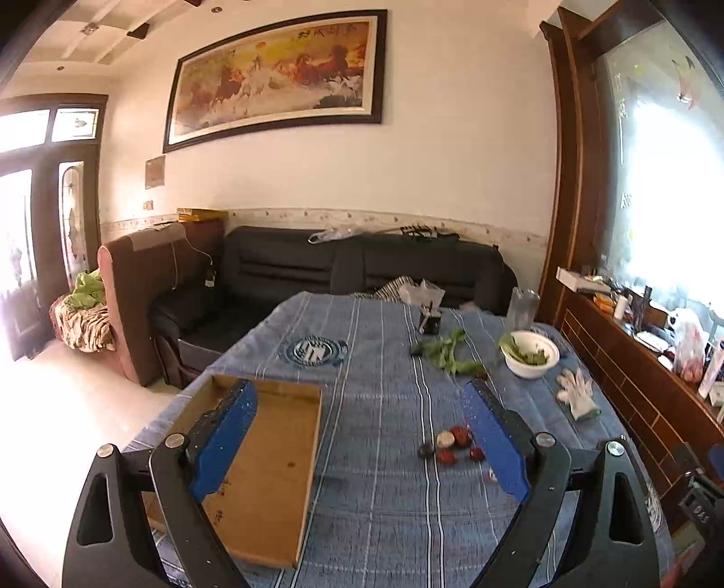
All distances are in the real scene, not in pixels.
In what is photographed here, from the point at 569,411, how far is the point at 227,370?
705 millimetres

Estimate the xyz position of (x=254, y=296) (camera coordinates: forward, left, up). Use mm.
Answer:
(1620, 647, 43)

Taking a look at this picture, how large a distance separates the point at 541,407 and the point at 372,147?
1.654m

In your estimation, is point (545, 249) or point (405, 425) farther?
point (545, 249)

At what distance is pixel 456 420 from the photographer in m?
0.430

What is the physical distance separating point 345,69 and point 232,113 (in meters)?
0.888

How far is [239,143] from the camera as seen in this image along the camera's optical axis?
165.9 centimetres

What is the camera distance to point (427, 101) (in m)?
1.387

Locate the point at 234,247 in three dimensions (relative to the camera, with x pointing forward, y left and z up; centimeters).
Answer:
(168.5, 83.4, 37.5)

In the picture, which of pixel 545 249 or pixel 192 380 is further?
pixel 545 249

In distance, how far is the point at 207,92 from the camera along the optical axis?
59.17 inches

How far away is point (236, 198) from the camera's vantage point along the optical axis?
1.813m

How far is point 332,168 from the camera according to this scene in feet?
5.393

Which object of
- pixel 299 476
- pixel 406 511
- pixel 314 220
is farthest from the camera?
pixel 314 220

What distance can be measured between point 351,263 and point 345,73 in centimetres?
129.4

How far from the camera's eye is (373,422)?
429 mm

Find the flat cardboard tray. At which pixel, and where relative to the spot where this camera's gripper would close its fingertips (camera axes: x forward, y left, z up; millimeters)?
(271, 475), offset (173, 117, -191)

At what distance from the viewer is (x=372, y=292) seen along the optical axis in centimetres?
151.4
